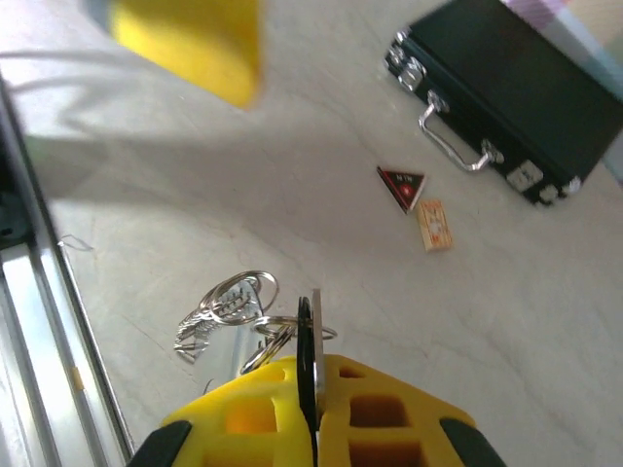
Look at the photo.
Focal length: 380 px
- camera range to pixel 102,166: 39.7 centimeters
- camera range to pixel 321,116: 48.6 centimeters
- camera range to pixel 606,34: 53.8 centimeters
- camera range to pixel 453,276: 43.9 centimeters
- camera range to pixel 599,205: 53.5 centimeters
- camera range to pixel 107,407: 31.9 centimeters
